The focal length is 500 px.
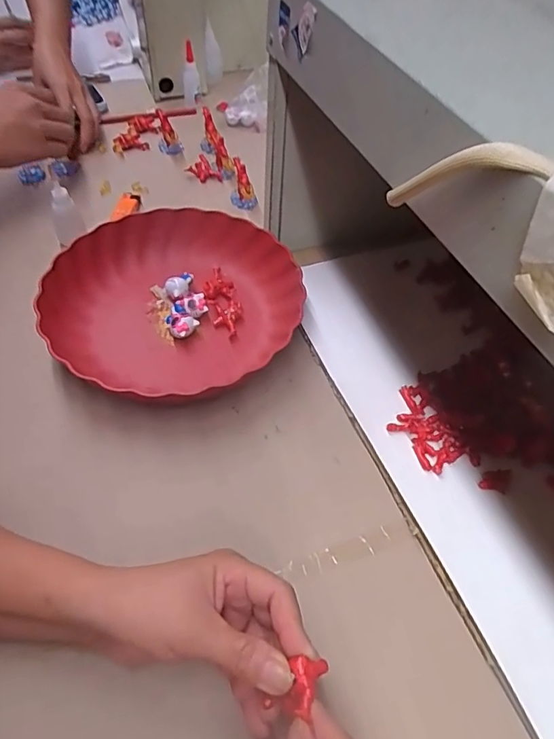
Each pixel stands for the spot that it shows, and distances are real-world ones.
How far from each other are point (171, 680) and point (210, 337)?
0.304 meters

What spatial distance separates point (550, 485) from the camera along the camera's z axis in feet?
1.327

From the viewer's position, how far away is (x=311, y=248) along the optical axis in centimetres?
58.4

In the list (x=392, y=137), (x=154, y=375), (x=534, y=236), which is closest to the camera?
(x=534, y=236)

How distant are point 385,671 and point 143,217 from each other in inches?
19.89

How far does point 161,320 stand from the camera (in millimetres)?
526

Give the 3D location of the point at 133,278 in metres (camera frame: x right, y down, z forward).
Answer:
(-0.163, -0.104, 0.571)

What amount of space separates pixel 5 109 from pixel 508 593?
78.9 cm

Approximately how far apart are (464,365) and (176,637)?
1.130 feet

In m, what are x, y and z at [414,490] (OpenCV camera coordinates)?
(0.110, 0.097, 0.404)

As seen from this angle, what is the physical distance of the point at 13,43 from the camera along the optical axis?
1047 millimetres

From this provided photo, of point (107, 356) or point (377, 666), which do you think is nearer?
point (377, 666)

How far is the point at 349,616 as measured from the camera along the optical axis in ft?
1.209

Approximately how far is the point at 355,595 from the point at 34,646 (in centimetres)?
22.3

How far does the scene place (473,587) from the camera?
14.19 inches

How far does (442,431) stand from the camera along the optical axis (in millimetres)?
430

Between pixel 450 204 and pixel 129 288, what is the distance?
1.321ft

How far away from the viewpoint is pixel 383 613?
0.369 meters

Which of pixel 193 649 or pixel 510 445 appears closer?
pixel 193 649

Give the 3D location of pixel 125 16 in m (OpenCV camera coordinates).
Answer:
(-0.436, -1.014, 1.445)

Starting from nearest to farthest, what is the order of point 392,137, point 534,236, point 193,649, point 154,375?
point 534,236 → point 193,649 → point 392,137 → point 154,375

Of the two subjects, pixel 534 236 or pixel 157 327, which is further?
pixel 157 327

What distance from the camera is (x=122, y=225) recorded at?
1.870ft
